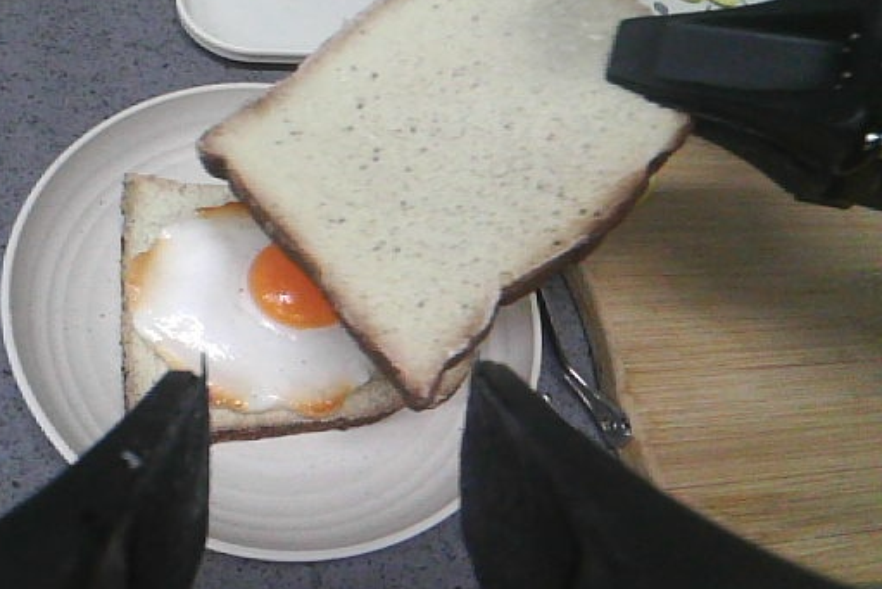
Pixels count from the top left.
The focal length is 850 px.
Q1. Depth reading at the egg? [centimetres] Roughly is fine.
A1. 30

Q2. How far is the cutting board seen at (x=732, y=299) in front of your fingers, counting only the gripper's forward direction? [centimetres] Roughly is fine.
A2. 24

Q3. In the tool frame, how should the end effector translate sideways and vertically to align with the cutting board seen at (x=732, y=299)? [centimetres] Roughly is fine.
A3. right: 18, down: 9

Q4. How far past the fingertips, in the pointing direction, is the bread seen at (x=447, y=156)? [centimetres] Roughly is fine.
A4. 16

